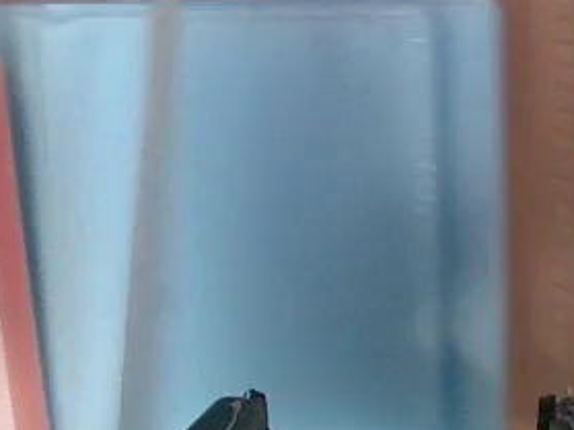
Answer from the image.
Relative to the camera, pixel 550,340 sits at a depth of 0.115 meters.
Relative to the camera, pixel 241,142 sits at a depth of 0.114 meters.
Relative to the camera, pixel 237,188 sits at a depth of 0.116 meters.
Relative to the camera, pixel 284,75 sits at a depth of 0.111 meters.
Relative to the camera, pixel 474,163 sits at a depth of 0.109 meters.
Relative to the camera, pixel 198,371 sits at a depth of 0.123 meters.
